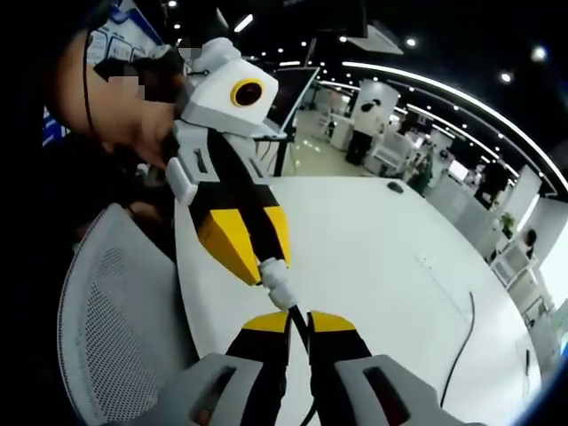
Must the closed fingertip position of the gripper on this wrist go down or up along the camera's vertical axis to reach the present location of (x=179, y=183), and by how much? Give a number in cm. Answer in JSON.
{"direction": "up", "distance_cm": 8.5}

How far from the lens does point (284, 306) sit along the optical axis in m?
0.106

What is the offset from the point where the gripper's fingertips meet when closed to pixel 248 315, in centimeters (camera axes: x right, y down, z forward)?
(-7.2, 8.5, 13.4)

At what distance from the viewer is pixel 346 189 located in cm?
69.1

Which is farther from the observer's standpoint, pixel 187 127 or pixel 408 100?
pixel 408 100

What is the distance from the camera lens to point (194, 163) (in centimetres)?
10.4

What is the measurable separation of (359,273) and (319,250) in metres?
0.105

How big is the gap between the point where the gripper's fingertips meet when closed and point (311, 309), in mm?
192

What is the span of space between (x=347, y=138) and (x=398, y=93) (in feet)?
9.287

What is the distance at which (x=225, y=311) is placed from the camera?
253mm

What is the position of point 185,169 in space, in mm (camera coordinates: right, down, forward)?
(-65, -31, 99)

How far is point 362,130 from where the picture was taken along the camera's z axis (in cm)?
294.8

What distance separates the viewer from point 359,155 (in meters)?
3.284

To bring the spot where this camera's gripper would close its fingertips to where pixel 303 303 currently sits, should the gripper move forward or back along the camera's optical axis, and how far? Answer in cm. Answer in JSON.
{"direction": "forward", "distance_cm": 17.3}

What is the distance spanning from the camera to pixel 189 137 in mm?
109

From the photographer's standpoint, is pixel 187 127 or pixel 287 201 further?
pixel 287 201

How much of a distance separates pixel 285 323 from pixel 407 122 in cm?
363.3

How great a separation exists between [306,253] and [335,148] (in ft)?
13.570

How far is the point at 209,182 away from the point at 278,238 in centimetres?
5.8

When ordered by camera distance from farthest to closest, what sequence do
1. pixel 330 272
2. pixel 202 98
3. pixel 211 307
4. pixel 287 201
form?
pixel 287 201
pixel 330 272
pixel 211 307
pixel 202 98

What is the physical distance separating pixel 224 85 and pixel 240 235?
0.336ft

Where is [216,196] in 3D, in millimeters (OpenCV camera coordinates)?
(-46, -14, 106)

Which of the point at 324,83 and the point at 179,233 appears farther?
the point at 324,83

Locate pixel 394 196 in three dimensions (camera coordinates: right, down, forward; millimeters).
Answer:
(480, -112, 786)

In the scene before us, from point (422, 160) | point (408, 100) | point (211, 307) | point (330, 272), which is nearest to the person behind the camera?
point (211, 307)

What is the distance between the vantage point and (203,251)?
0.328 meters

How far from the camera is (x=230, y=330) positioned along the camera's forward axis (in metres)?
0.232
